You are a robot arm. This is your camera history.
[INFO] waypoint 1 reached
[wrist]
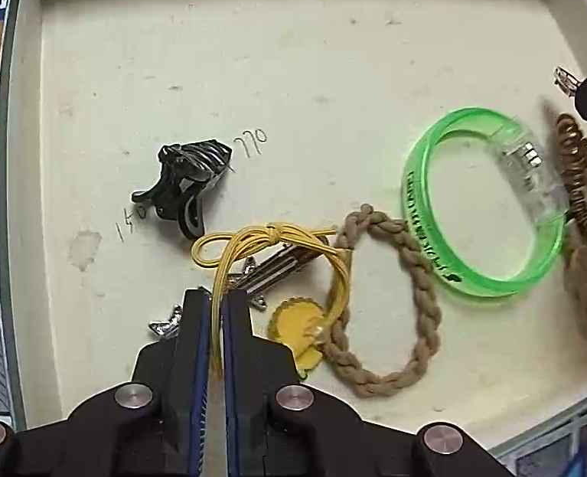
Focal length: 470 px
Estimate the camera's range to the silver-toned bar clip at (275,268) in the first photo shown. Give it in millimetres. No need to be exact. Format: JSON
{"answer_mm": 149}
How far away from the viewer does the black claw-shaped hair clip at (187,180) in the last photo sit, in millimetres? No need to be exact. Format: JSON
{"answer_mm": 140}
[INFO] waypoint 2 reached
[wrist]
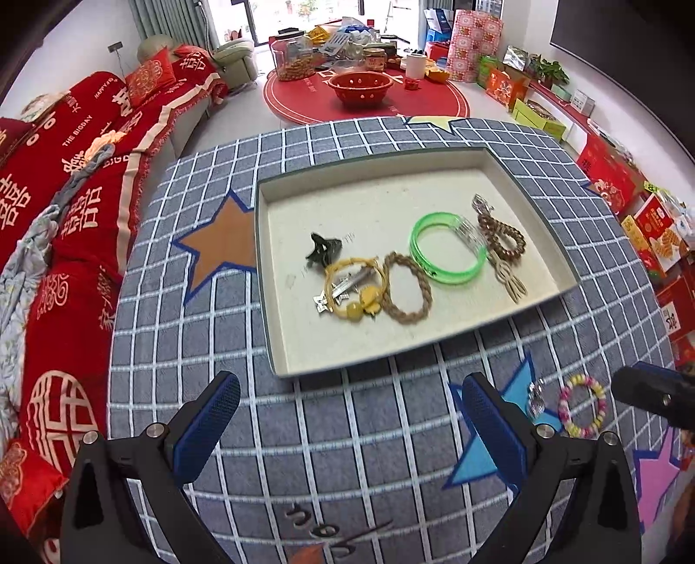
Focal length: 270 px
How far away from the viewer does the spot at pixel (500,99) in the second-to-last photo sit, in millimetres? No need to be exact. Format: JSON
{"answer_mm": 201}
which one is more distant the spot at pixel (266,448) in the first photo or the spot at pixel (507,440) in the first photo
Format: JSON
{"answer": "spot at pixel (507,440) in the first photo"}
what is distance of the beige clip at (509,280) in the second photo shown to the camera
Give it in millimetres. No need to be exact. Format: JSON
{"answer_mm": 223}
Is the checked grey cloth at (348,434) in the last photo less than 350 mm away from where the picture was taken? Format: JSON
{"answer": true}
